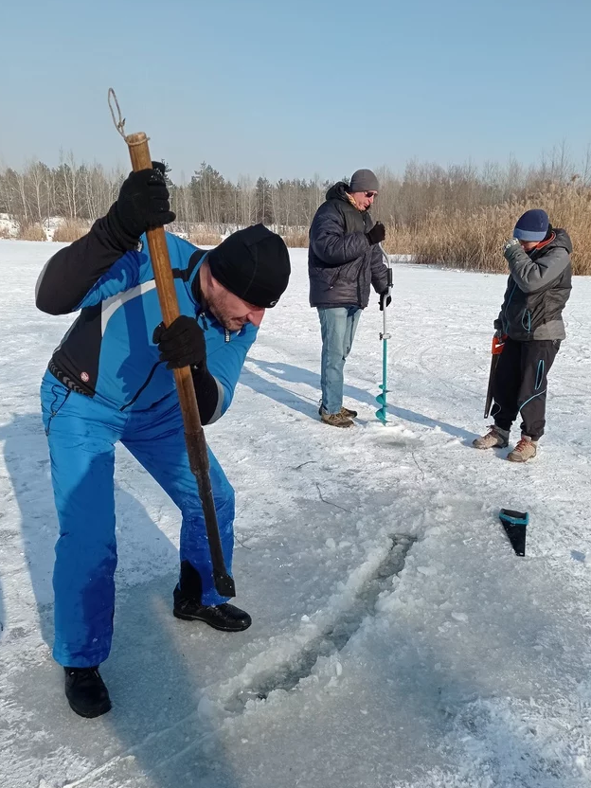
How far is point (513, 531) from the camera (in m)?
3.453
